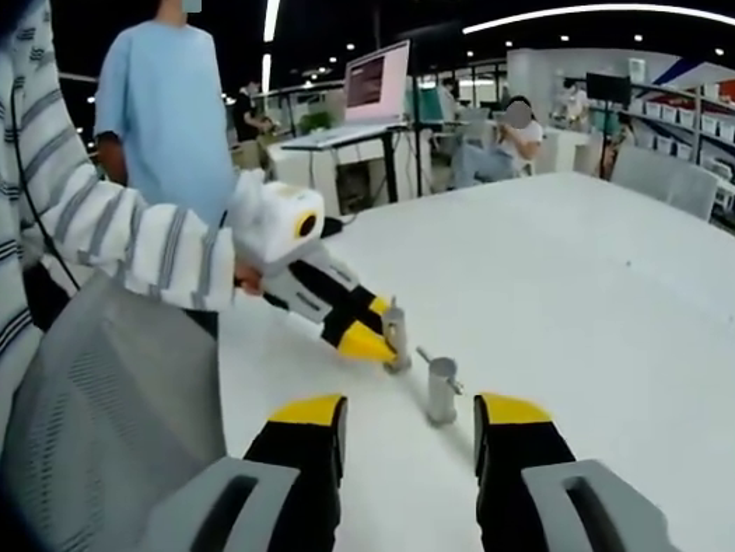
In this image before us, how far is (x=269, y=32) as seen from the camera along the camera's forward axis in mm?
3274

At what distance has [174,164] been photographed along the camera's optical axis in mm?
548

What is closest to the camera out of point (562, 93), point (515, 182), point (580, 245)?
point (580, 245)

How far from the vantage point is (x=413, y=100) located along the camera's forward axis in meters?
1.678

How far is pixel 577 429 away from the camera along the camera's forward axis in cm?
17.1

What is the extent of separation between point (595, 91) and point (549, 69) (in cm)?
222.8

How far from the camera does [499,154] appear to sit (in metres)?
2.082

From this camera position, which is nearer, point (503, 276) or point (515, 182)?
point (503, 276)

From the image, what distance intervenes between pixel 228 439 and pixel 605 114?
4305 mm

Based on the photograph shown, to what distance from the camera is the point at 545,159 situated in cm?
282.6

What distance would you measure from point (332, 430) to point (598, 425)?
8.98 inches

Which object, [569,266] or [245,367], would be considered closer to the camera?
[245,367]

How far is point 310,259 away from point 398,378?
5.48 inches

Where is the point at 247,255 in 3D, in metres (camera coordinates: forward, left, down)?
(0.241, 0.104, -0.017)

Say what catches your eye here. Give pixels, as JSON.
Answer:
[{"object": "pin", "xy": [426, 355]}, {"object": "person", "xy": [163, 91]}]

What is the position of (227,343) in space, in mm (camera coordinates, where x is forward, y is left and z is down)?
(328, 172, 83)

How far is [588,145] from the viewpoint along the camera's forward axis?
276.1 cm

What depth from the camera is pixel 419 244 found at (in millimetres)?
488
